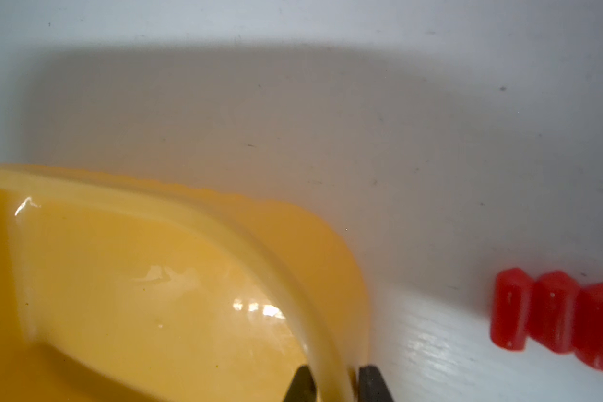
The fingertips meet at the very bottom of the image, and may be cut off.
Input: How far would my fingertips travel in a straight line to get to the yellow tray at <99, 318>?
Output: Around 6.4 inches
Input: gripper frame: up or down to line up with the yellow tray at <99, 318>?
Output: Down
